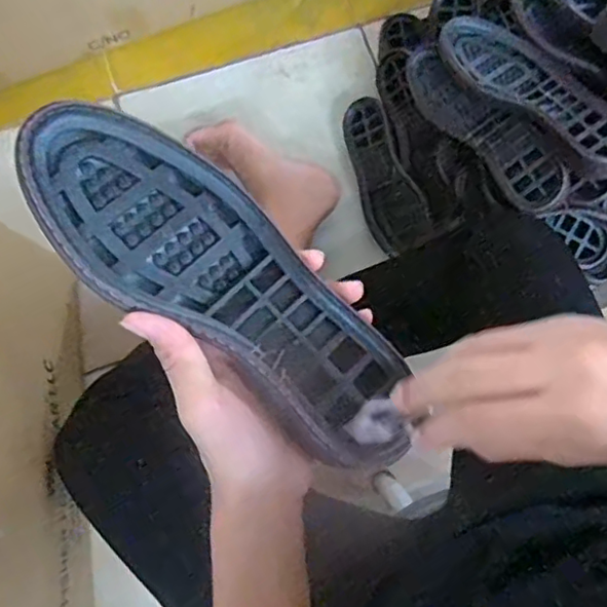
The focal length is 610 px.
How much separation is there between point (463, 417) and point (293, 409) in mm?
92

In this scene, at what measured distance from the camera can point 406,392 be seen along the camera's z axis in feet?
0.971

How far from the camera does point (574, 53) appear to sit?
696 mm

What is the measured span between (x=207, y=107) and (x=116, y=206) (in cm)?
66.7

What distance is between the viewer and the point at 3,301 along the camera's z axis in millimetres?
615

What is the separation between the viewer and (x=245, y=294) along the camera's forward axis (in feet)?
1.109

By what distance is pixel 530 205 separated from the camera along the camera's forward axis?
2.315ft

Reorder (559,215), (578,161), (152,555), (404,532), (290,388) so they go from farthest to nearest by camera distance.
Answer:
(559,215)
(578,161)
(152,555)
(404,532)
(290,388)

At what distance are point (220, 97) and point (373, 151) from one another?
0.255 m

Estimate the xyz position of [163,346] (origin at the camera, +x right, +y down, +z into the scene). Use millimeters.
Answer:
(-69, 21, 303)

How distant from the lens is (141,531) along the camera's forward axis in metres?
0.596

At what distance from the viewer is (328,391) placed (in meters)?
0.336

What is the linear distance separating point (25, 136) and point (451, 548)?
0.364 m

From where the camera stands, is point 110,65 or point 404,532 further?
point 110,65

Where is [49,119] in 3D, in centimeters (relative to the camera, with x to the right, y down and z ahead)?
(-12.0, -8.7, 29.5)

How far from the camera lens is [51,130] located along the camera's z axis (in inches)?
11.72

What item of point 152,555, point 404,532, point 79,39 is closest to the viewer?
point 404,532

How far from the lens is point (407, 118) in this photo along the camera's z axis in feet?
2.793

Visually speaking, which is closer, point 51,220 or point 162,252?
point 51,220

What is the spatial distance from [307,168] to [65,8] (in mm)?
384

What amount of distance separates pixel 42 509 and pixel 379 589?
1.161 ft

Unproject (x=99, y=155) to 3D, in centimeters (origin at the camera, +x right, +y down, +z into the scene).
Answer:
(-10.4, -7.6, 31.8)

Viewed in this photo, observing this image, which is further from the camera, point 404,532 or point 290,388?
point 404,532
